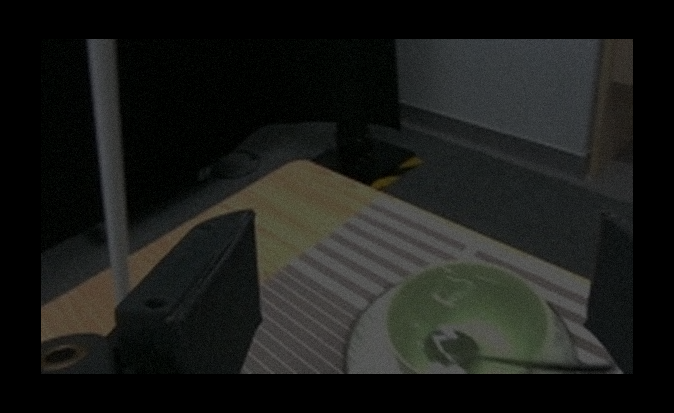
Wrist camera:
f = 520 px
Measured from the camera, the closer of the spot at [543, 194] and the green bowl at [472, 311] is the green bowl at [472, 311].
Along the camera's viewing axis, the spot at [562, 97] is 1.49 m out.
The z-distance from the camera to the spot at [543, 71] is 1.50 m.
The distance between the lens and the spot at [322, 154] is 1.90 m.
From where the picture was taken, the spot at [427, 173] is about 1.72 m away.
